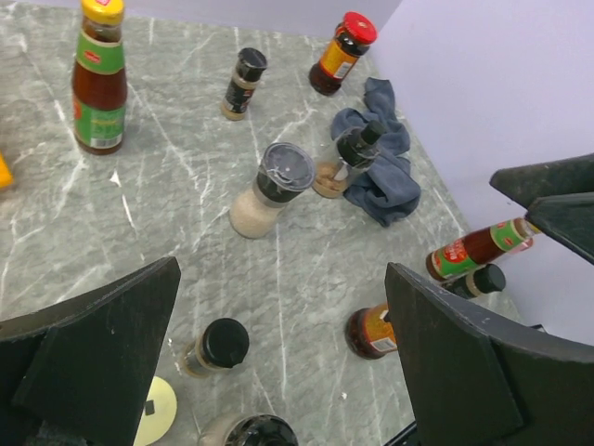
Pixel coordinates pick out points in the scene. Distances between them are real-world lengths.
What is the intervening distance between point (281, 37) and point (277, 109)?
19.7 cm

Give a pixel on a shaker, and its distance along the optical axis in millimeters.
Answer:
(345, 161), 505 millimeters

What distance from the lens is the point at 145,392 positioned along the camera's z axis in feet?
0.390

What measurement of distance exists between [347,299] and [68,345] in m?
0.456

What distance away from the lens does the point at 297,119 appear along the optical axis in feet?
2.061

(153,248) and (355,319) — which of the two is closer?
(153,248)

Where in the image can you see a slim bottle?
[478, 249]

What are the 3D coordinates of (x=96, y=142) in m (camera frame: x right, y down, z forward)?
(-0.231, -0.095, 0.416)

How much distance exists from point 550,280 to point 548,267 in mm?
24

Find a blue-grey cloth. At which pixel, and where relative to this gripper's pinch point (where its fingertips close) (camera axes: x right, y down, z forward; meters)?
(380, 172), offset (0.141, -0.102, 0.432)

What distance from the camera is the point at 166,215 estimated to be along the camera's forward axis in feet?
1.459

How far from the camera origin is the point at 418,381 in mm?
108

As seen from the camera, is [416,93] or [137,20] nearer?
[137,20]

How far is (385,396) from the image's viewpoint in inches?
18.58

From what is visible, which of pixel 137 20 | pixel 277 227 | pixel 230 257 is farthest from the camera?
pixel 137 20

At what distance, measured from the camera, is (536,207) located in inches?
7.21

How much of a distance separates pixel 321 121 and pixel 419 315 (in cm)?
58.8

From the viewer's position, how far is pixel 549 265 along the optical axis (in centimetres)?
64.9

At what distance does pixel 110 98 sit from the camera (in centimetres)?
36.8

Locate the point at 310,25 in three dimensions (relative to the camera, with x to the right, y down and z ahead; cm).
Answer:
(3.0, -41.0, 74.0)
